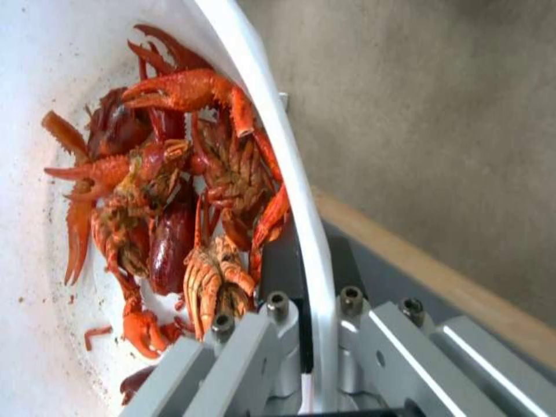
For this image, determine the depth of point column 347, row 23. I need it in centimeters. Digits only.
99.6
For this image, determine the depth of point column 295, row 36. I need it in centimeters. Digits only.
112.1
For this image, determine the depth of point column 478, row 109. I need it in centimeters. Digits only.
80.5
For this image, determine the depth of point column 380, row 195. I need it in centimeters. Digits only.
101.1
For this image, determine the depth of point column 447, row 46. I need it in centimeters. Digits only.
83.1
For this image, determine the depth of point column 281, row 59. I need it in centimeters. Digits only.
117.7
